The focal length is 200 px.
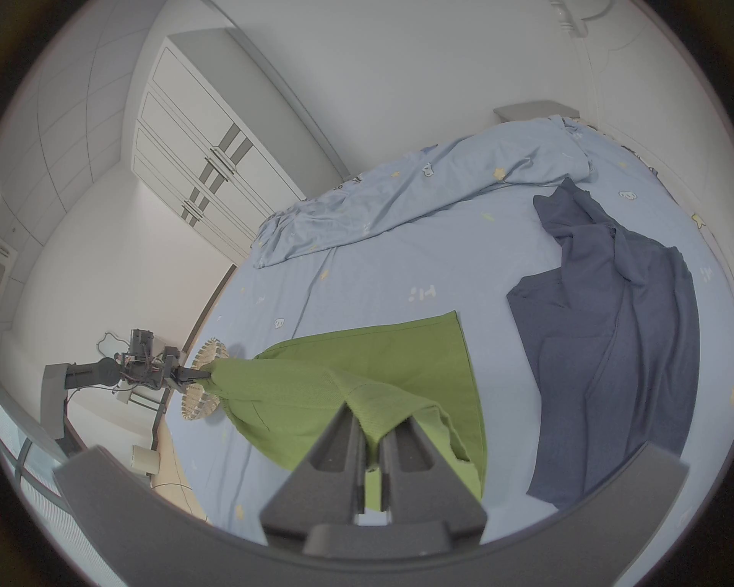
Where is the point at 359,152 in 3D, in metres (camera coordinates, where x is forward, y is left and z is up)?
(1.296, 0.050, 1.065)

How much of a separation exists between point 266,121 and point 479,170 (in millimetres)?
1255

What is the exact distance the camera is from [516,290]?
25.6 cm

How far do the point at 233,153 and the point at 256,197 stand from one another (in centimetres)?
35.1

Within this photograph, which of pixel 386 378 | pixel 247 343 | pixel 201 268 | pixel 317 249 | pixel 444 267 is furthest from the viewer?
pixel 201 268

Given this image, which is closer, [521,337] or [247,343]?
[521,337]

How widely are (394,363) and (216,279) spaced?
3.780 meters

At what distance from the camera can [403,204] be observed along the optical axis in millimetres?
498

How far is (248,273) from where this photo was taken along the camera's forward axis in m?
1.000

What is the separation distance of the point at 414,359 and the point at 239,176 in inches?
60.15

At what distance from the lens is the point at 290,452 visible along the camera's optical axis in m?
0.251

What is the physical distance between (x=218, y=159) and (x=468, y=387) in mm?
1702

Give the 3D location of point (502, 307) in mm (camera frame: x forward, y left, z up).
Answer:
(260, -205, -20)

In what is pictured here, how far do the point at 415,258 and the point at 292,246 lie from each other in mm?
527

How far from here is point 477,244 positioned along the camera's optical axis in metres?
0.348

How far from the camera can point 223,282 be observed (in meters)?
3.063

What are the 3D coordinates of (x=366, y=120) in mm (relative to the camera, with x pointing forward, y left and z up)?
(1083, -2, 1182)

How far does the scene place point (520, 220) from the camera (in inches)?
12.63

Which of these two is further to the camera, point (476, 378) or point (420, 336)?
point (420, 336)

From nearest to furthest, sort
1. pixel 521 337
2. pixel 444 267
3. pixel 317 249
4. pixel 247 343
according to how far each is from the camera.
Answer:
pixel 521 337 < pixel 444 267 < pixel 247 343 < pixel 317 249

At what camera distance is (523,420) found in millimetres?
168

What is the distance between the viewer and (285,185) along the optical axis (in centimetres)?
110.7

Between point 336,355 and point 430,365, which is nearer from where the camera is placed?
point 430,365
